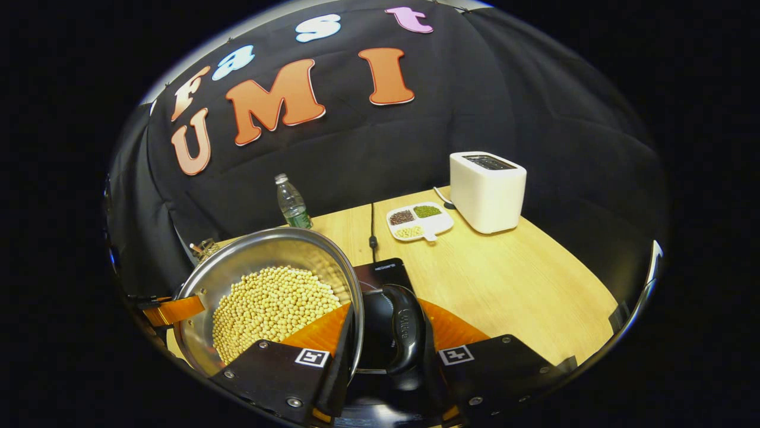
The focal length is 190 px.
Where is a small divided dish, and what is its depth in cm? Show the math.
Location: (436, 223)
Opposite edges: (386, 221), (453, 221)
Size in the image = 453 - 386 = 67 px
Physical size: about 17.2 cm
Depth = focal length * physical size / size in the image = 190 * 17.2 / 67 = 48.8 cm
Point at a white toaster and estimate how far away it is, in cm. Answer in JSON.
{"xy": [487, 177], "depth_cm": 30.5}
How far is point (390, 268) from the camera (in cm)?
29.6
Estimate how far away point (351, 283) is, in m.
0.14
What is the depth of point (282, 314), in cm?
17.4
